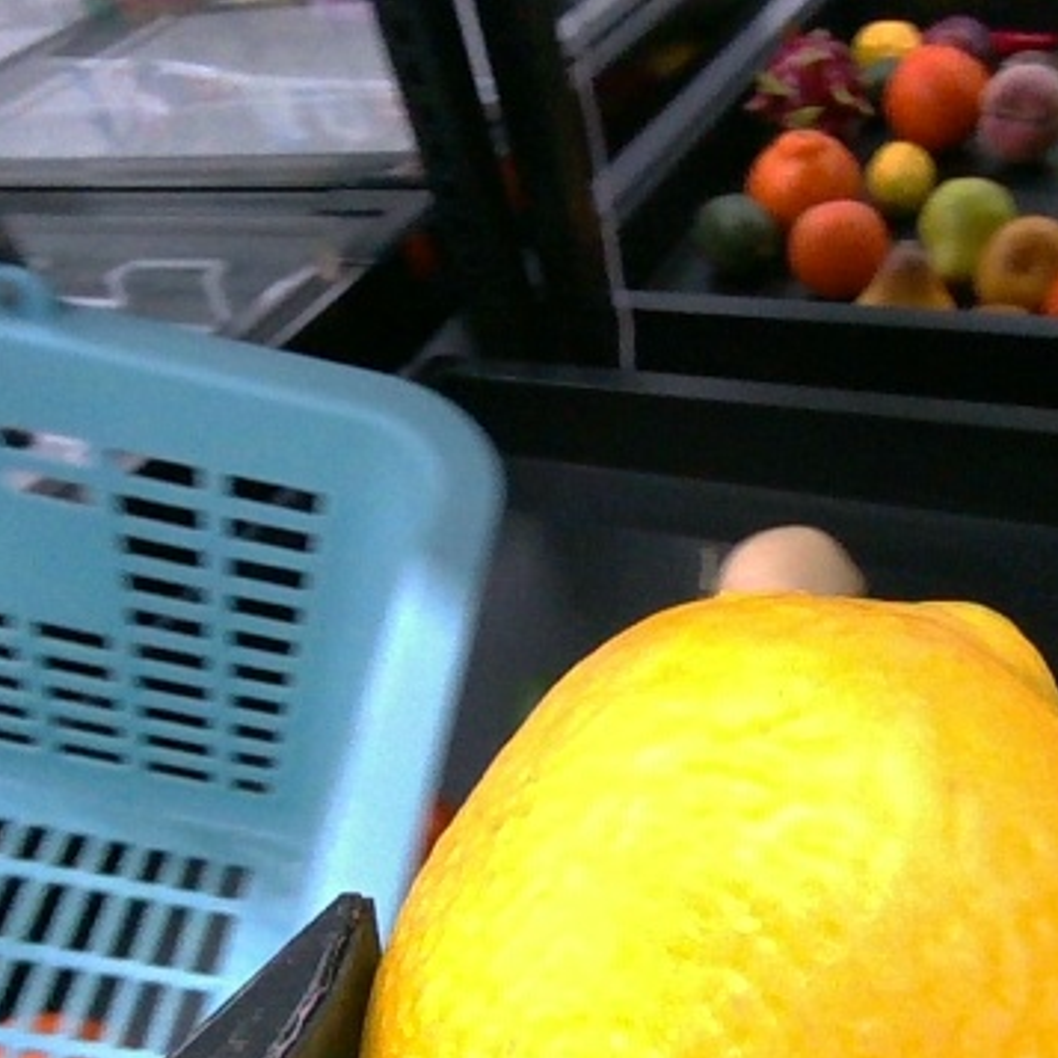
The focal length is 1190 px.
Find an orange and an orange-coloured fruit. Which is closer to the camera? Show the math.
Orange: pixel (780, 1029), depth ≈ 6.9 cm
Orange-coloured fruit: pixel (807, 170), depth ≈ 102.1 cm
Comparison: 6.9 < 102.1
Closer to the camera: orange
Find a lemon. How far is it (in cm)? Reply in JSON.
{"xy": [899, 179], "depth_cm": 104.7}
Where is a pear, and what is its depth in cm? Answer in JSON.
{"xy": [905, 283], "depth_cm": 87.2}
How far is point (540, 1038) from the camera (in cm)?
7.1
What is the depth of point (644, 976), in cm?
7.1
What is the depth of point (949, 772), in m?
0.076
